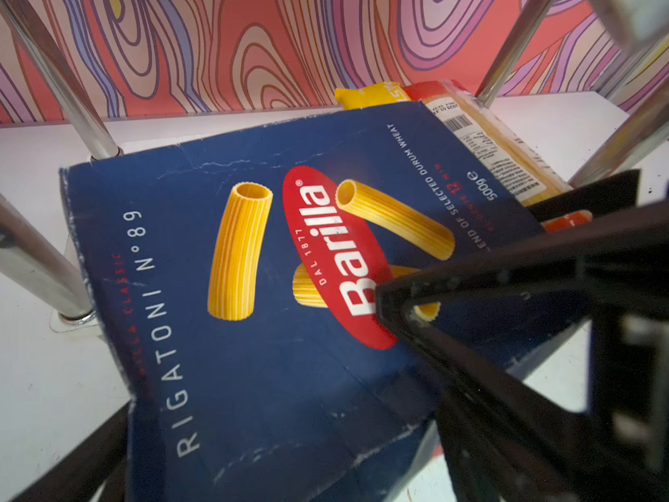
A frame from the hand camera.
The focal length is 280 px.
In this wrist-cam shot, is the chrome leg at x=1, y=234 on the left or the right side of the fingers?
left
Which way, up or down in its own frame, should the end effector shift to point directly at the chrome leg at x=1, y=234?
up
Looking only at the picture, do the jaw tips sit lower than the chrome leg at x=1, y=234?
yes
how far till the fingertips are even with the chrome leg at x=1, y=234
around 2.6 in
